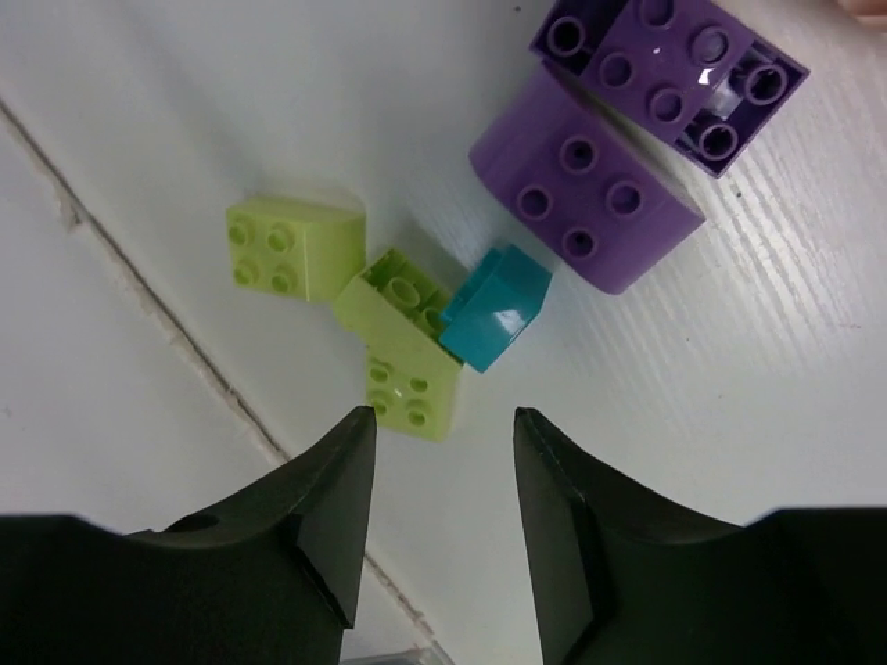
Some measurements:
Q: Is the end effector offset to the left relative to the yellow-green brick @ 294,248? True or false?
A: false
Q: with the blue brick @ 501,298 stationary, does the gripper need to move left to line up with it? True or false?
A: false
